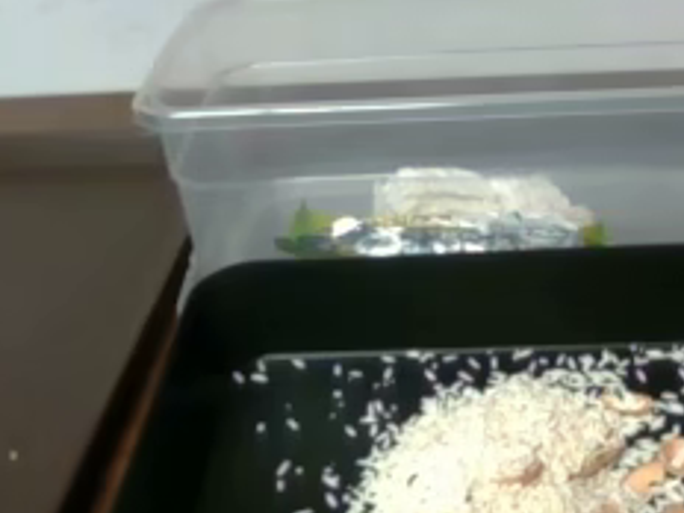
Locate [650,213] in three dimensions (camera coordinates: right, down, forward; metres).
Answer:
(0.119, -0.016, 0.364)

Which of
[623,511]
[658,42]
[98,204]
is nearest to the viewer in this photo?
[623,511]

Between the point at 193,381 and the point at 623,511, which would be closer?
the point at 623,511

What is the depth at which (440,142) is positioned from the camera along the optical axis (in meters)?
0.348

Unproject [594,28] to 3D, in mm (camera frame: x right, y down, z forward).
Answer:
(119, -108, 447)

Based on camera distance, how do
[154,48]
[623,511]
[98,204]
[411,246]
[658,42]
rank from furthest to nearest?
[154,48], [98,204], [658,42], [411,246], [623,511]

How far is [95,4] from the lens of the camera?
1.990 feet

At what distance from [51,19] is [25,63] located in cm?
3.8

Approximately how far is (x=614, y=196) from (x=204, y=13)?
20.3cm

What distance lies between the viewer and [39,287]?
45.0cm

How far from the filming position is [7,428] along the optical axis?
1.211ft

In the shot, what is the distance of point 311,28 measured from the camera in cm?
44.6

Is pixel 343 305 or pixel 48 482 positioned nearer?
pixel 48 482

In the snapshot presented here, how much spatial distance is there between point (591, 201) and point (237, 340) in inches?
5.83

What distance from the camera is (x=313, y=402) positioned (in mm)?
363

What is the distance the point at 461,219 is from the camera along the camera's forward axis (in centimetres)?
36.7

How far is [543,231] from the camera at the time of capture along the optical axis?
36.5cm

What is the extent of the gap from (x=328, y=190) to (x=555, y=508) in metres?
0.143

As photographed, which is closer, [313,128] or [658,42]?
[313,128]

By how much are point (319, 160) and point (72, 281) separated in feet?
0.516

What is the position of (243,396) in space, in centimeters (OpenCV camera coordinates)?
(-3.8, 5.4, 37.1)

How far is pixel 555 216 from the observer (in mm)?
360

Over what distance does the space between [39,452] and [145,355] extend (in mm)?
61
